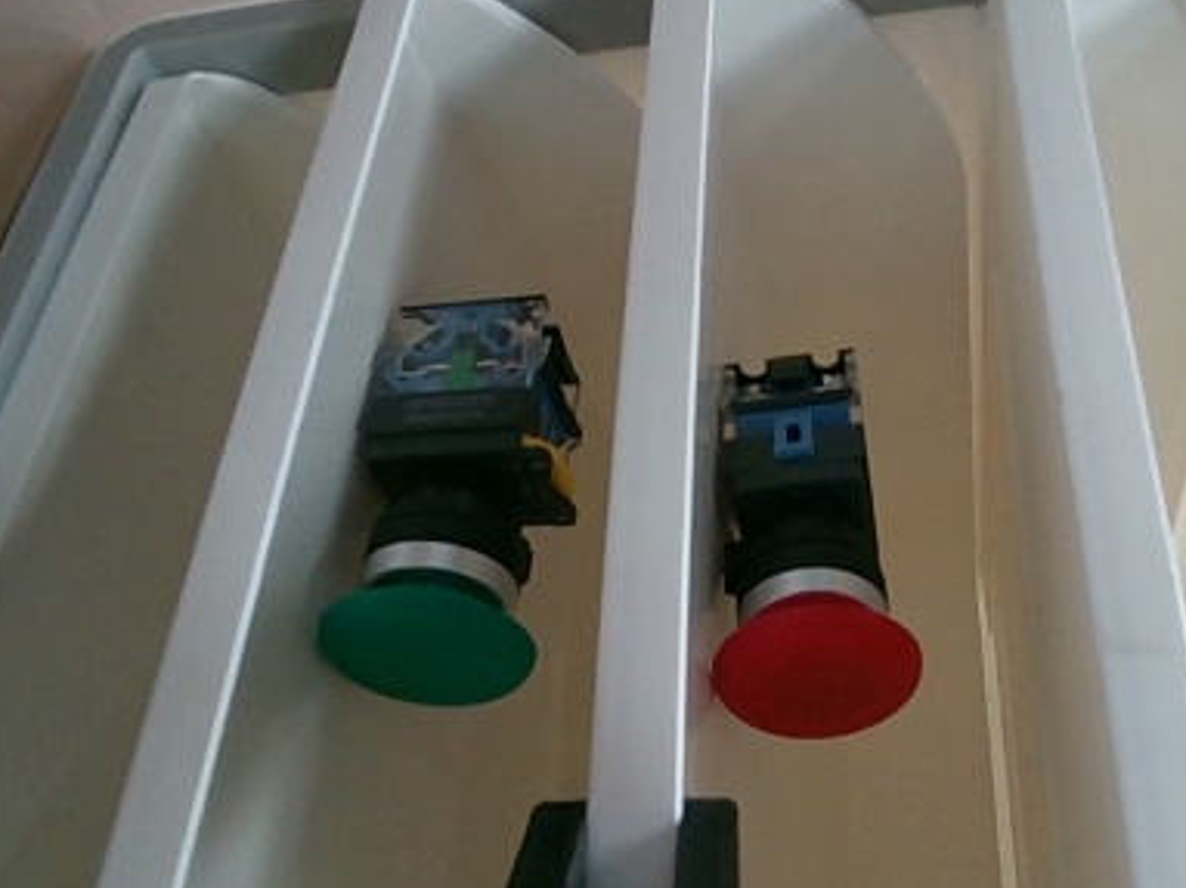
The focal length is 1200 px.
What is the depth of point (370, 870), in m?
0.204
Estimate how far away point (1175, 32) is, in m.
0.264
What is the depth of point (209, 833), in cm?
16.6
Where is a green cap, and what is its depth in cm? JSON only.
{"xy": [428, 638], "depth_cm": 20.9}
